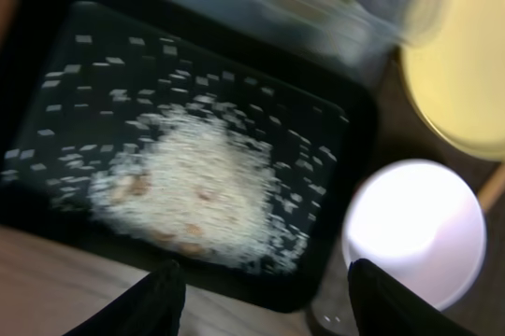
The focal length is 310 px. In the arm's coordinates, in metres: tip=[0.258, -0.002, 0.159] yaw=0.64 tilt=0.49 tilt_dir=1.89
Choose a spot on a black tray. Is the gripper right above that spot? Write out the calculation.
Black tray: at (281, 293)
Going straight down, the gripper lands at: (230, 209)
Offset right in the picture ≈ 0.042 m
Offset up in the picture ≈ -0.070 m
Picture right, in the arm's axes = (cos(yaw), sin(yaw)) = (cos(0.64), sin(0.64)) = (0.802, 0.597)
Picture up, in the arm's axes = (-sin(yaw), cos(yaw)) = (-0.597, 0.802)
Move = offset right × picture right + offset up × picture up = 0.042 × (0.802, 0.597) + (-0.070) × (-0.597, 0.802) = (0.075, -0.031) m
New position = tip + move = (0.258, -0.002) + (0.075, -0.031) = (0.333, -0.033) m
Distance to move = √(0.075² + (-0.031)²) = 0.081 m
Lined up (within 0.02 m)? 0.081 ≥ 0.02, so no
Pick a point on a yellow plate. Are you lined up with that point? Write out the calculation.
Yellow plate: at (481, 74)
Going straight down, the gripper lands at: (230, 209)
Offset right in the picture ≈ 0.240 m
Offset up in the picture ≈ 0.128 m
Picture right, in the arm's axes = (cos(yaw), sin(yaw)) = (cos(0.64), sin(0.64)) = (0.802, 0.597)
Picture up, in the arm's axes = (-sin(yaw), cos(yaw)) = (-0.597, 0.802)
Move = offset right × picture right + offset up × picture up = 0.240 × (0.802, 0.597) + 0.128 × (-0.597, 0.802) = (0.116, 0.246) m
New position = tip + move = (0.258, -0.002) + (0.116, 0.246) = (0.374, 0.244) m
Distance to move = √(0.116² + 0.246²) = 0.272 m
Lined up (within 0.02 m)? 0.272 ≥ 0.02, so no
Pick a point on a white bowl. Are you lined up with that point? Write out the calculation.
White bowl: at (414, 229)
Going straight down, the gripper lands at: (230, 209)
Offset right in the picture ≈ 0.169 m
Offset up in the picture ≈ -0.020 m
Picture right, in the arm's axes = (cos(yaw), sin(yaw)) = (cos(0.64), sin(0.64)) = (0.802, 0.597)
Picture up, in the arm's axes = (-sin(yaw), cos(yaw)) = (-0.597, 0.802)
Move = offset right × picture right + offset up × picture up = 0.169 × (0.802, 0.597) + (-0.020) × (-0.597, 0.802) = (0.147, 0.085) m
New position = tip + move = (0.258, -0.002) + (0.147, 0.085) = (0.405, 0.083) m
Distance to move = √(0.147² + 0.085²) = 0.170 m
Lined up (within 0.02 m)? 0.170 ≥ 0.02, so no
